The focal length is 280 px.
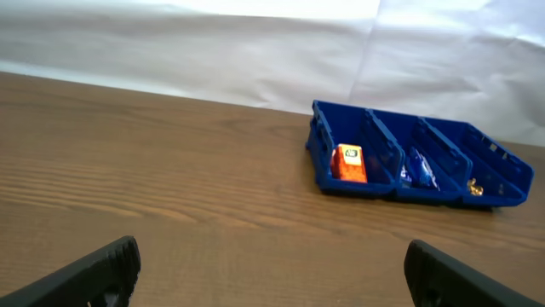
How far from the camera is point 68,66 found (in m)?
0.575

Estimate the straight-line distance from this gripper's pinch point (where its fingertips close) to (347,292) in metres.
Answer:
0.215

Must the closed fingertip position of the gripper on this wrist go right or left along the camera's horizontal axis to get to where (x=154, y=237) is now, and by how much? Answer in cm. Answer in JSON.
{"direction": "left", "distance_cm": 11.9}

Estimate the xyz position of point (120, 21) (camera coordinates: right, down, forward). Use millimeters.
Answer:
(-283, -257, 531)

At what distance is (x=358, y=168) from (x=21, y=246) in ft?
1.281

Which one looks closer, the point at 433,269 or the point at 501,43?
the point at 433,269

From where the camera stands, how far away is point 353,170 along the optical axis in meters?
0.388

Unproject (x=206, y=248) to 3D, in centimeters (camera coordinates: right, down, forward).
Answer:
(-6.3, 9.9, 28.9)

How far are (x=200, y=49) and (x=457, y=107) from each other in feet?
1.877

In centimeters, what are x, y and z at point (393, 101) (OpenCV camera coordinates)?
(27.7, -11.6, 59.8)

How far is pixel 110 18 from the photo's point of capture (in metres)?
0.529

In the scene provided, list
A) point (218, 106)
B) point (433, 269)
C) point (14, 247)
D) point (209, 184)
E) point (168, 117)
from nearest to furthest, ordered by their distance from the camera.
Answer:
point (433, 269) → point (14, 247) → point (209, 184) → point (168, 117) → point (218, 106)

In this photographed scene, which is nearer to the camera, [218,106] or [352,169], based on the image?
[352,169]

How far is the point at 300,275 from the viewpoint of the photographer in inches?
11.01

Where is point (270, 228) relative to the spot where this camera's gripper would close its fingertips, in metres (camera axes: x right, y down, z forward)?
(0.004, 0.051, 0.230)

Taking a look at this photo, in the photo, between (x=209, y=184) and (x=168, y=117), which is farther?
(x=168, y=117)

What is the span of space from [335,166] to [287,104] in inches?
9.68

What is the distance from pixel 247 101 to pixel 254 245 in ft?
1.202

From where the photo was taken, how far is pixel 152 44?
551mm

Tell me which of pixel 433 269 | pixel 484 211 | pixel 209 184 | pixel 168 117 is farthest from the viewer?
pixel 168 117

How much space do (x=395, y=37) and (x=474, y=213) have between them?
0.341 m

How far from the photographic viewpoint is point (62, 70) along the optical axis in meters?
0.579

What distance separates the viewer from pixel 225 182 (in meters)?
0.386

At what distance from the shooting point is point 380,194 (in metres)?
0.389

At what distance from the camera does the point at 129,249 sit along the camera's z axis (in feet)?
0.311

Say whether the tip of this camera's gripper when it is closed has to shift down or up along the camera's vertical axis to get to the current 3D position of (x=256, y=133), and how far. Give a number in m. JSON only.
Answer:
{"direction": "up", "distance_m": 0.075}

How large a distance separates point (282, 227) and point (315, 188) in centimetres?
9.6
